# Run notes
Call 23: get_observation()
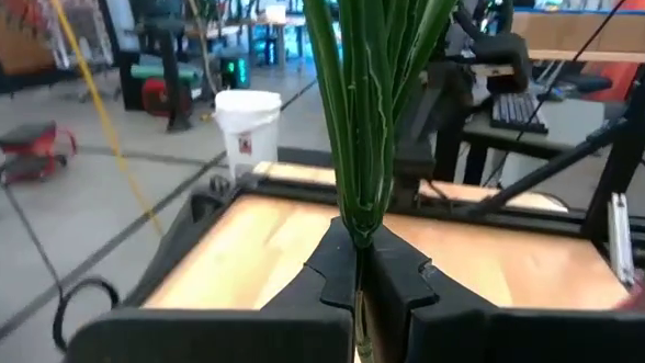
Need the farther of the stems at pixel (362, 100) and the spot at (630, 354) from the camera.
The stems at pixel (362, 100) lie farther out.
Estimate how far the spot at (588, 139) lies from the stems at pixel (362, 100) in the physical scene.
Just about 70.6 cm.
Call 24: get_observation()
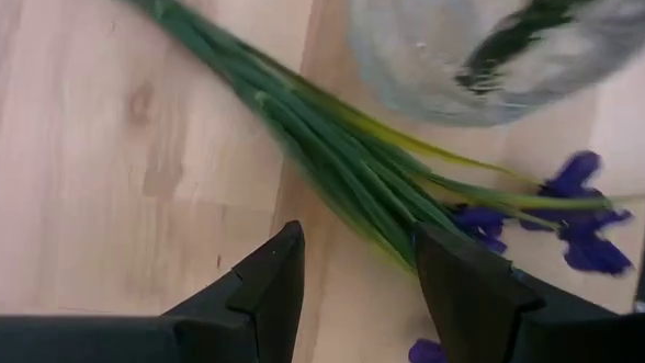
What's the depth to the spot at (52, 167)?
Close to 12.4 cm.
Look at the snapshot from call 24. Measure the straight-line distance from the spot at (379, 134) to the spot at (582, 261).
approx 10.9 cm
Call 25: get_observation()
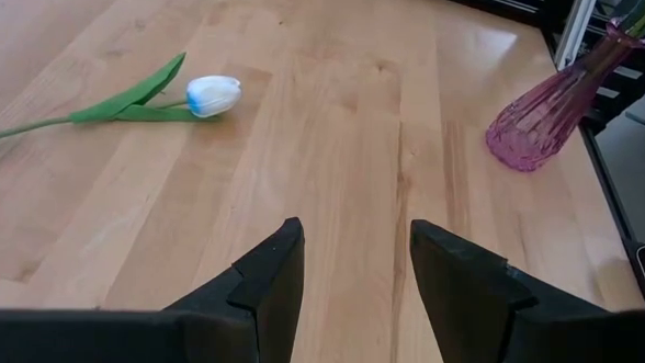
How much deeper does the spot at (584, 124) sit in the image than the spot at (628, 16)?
Around 19.6 cm deeper.
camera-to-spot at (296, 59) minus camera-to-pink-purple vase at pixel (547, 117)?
Looks like 6.8 cm.
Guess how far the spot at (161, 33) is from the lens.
I'd estimate 37.4 cm.
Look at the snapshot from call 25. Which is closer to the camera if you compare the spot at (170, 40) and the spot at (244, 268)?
The spot at (244, 268) sits closer.
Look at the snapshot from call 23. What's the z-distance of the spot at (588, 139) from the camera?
That's 61.5 cm.
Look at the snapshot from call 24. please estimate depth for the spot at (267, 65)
It's 13.8 cm away.
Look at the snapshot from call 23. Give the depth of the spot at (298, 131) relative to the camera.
364.9 cm, roughly.
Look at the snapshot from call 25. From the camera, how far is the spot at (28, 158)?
The spot at (28, 158) sits about 26.3 cm away.
